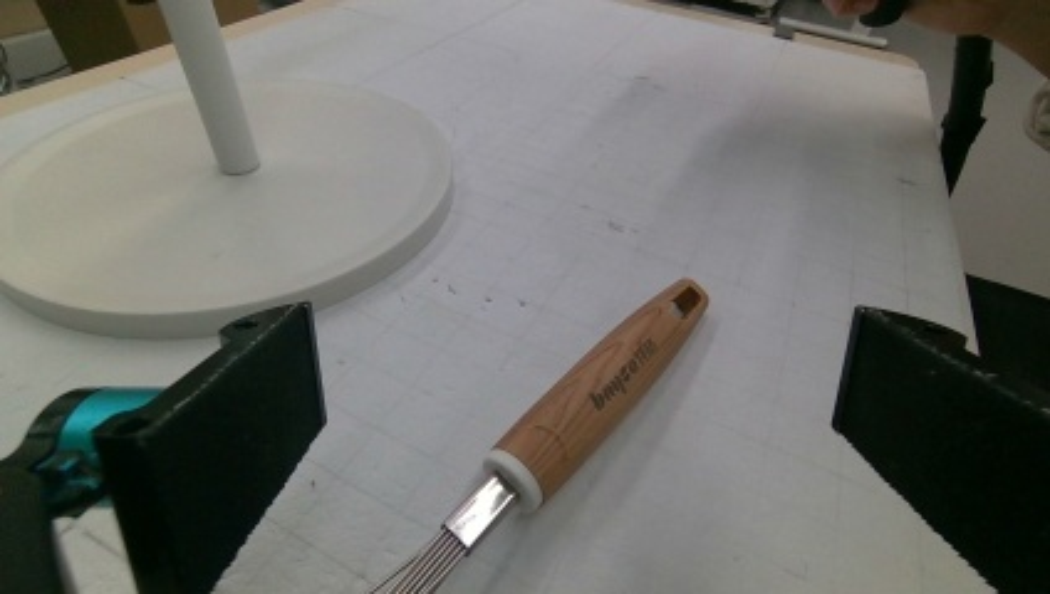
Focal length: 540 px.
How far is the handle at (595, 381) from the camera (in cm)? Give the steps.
Physical size ≈ 2.2 cm
Edge pixels: (577, 363), (626, 412)
Size in pixels = √((626 − 577)² + (412 − 363)²) = 69 px
Distance = focal length × physical size / size in pixels = 540 × 2.2 / 69 = 17.2 cm
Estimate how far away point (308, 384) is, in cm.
8.5
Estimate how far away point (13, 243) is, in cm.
21.4
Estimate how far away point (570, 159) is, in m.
0.320
